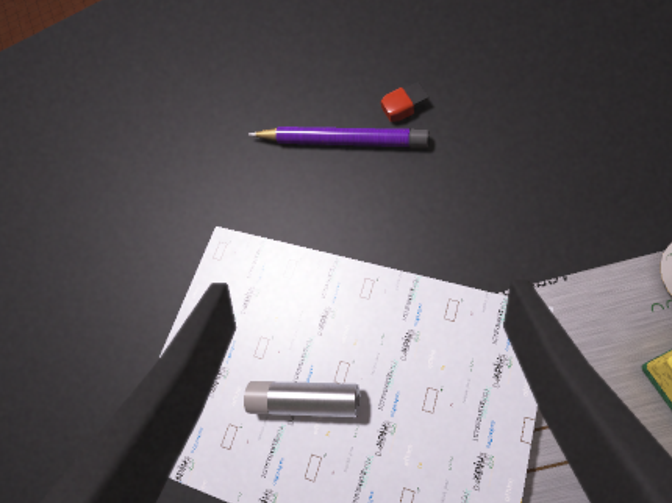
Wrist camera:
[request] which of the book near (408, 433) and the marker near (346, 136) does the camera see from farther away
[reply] marker
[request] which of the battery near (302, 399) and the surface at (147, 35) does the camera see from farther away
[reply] surface at (147, 35)
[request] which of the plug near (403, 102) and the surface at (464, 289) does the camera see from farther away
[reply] plug near (403, 102)
